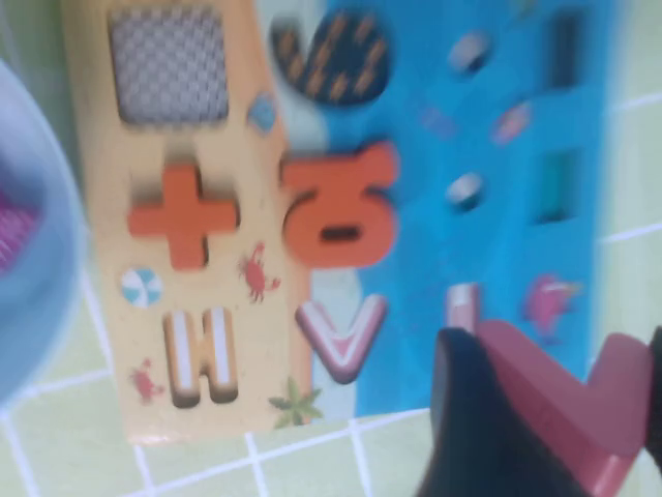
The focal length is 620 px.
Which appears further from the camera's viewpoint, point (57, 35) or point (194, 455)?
point (194, 455)

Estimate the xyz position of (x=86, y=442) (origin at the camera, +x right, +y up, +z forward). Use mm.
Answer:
(-85, -67, 227)

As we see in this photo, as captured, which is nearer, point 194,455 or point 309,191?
point 309,191

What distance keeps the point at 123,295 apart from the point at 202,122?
64 millimetres

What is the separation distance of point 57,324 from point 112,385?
5.5 centimetres

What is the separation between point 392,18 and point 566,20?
0.060 m

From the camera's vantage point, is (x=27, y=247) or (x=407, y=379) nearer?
(x=27, y=247)

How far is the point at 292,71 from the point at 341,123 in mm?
23

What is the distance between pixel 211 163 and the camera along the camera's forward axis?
20.6 cm

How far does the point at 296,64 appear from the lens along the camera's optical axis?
0.203 meters

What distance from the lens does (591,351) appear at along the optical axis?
24.5cm

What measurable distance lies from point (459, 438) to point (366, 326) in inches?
5.94

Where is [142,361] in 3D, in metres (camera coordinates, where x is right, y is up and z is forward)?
(-0.063, -0.037, 0.220)

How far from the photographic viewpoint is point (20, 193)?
20.1 centimetres

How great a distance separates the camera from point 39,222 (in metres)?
0.199

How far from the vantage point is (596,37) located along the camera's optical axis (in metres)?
0.216

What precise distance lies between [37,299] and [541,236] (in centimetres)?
17.6

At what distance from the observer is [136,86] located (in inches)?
7.78

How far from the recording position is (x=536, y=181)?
0.226 metres

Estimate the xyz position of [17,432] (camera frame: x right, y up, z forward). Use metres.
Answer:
(-0.108, -0.062, 0.223)

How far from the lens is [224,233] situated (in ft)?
0.698
